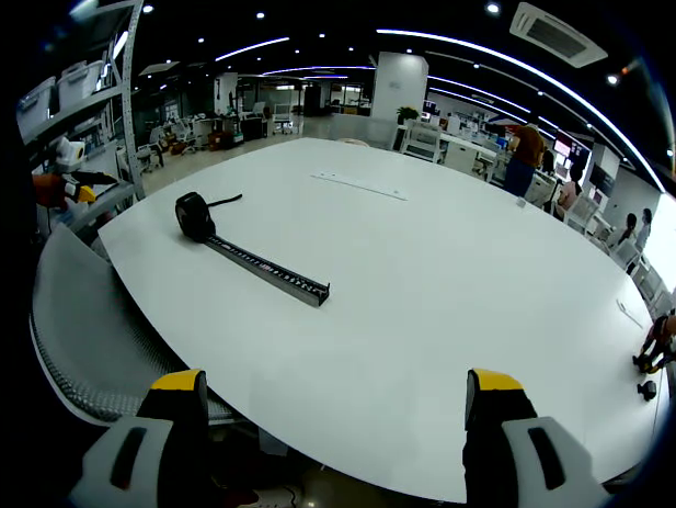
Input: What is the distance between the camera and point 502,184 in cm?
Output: 245.3
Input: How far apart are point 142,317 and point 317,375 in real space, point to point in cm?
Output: 27.9
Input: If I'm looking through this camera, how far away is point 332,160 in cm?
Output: 84.3
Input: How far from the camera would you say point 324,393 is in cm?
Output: 20.5
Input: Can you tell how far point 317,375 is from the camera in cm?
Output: 21.9
